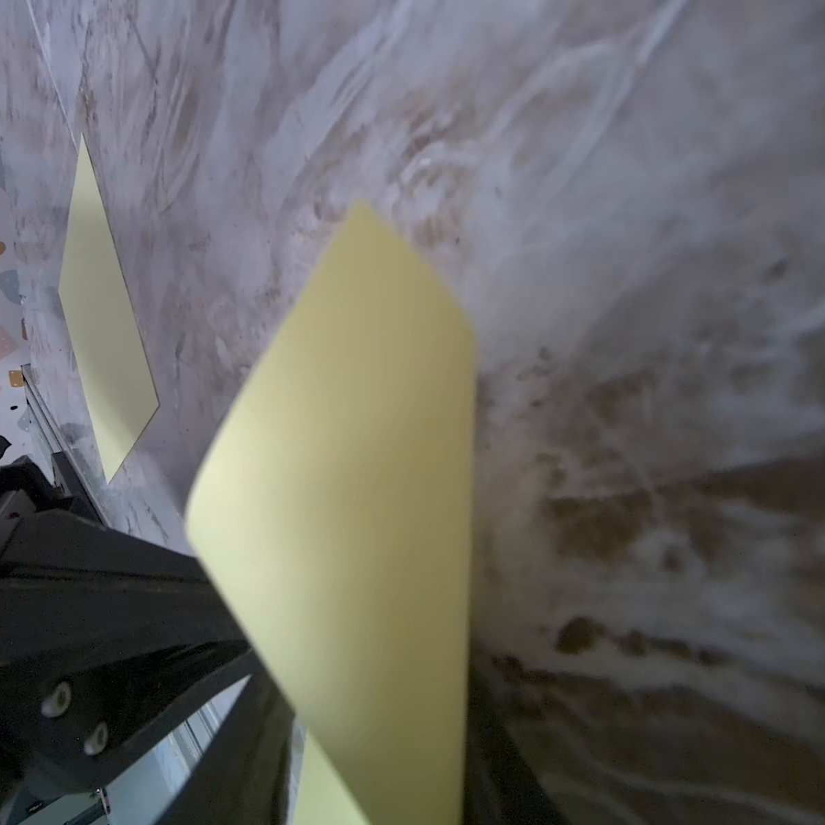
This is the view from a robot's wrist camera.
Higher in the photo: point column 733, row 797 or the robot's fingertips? The robot's fingertips are higher in the photo.
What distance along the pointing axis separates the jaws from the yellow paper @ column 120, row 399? The yellow paper @ column 120, row 399: 6.9 inches.
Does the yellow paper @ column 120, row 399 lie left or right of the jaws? Left!
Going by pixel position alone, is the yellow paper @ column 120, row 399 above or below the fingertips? In the image, the yellow paper @ column 120, row 399 is above the fingertips.
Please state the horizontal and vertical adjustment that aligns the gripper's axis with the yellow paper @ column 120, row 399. Go 5.5 inches to the left and 1.0 inches down.
